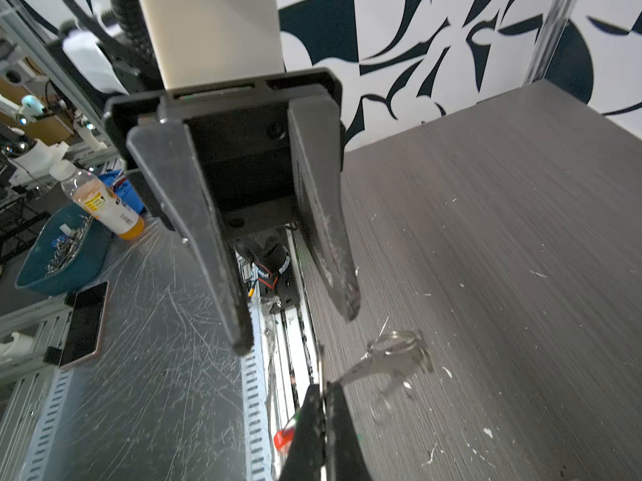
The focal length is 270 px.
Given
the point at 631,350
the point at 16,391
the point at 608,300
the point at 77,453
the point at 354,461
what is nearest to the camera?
the point at 354,461

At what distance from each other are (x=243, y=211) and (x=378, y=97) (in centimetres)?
66.3

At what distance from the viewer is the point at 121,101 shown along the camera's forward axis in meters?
0.110

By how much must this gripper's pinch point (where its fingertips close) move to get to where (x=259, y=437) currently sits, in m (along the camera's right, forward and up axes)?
(-0.089, 0.292, -0.214)

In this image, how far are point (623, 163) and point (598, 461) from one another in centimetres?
49.3

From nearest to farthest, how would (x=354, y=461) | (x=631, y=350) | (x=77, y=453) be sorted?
1. (x=354, y=461)
2. (x=631, y=350)
3. (x=77, y=453)

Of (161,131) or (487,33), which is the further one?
(487,33)

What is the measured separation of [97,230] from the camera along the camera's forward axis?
651 mm

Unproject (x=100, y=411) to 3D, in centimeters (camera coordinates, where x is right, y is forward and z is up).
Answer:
(-37.2, 45.6, -27.2)

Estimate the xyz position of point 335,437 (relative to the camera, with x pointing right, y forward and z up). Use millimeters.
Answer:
(4, 67, -46)

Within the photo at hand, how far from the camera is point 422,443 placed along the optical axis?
1.130 ft

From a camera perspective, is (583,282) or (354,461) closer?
(354,461)

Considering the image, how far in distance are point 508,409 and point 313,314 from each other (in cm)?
29.9

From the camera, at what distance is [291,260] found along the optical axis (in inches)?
20.76

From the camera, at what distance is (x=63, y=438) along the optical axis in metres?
0.444

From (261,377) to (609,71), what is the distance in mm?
903

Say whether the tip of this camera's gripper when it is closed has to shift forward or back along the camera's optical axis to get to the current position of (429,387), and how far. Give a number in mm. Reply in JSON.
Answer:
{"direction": "forward", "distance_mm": 283}

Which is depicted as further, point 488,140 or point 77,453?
point 488,140

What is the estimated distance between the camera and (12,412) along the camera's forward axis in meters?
0.490

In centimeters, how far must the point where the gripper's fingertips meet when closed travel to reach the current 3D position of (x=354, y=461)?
3.5

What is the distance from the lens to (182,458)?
15.39 inches

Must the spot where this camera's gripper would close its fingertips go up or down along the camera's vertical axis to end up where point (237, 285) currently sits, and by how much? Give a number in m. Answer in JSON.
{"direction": "up", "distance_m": 0.038}

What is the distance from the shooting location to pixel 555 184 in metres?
0.510

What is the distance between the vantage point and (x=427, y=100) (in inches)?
28.57

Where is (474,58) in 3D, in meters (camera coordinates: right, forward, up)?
(0.381, 0.672, 0.423)

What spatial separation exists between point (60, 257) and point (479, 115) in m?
1.076

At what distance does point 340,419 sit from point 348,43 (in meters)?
0.680
